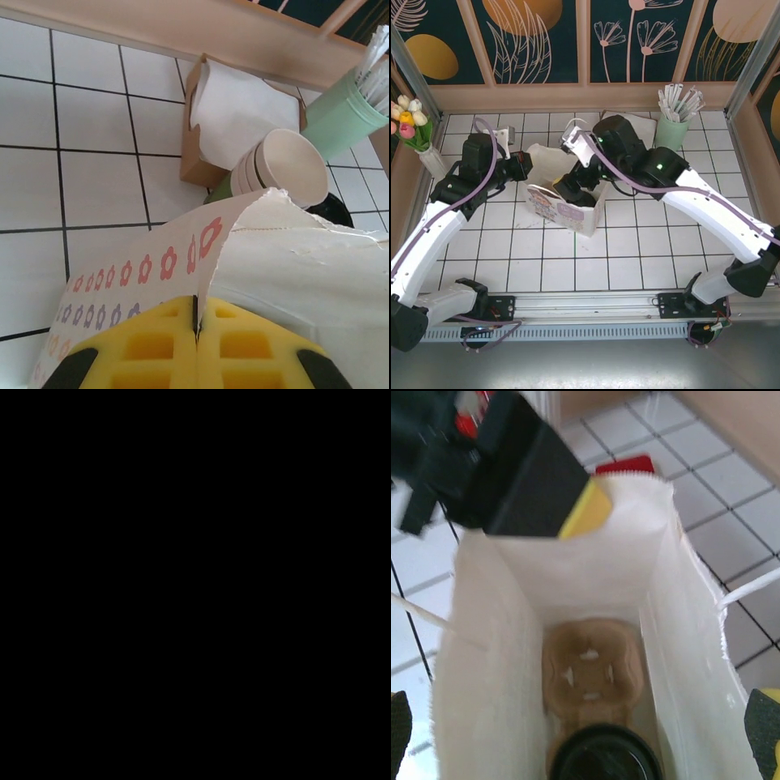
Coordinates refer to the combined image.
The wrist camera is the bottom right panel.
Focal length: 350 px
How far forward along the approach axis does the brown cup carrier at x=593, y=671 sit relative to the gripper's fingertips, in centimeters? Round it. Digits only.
22
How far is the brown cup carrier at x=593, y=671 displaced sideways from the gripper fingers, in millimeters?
right: 22
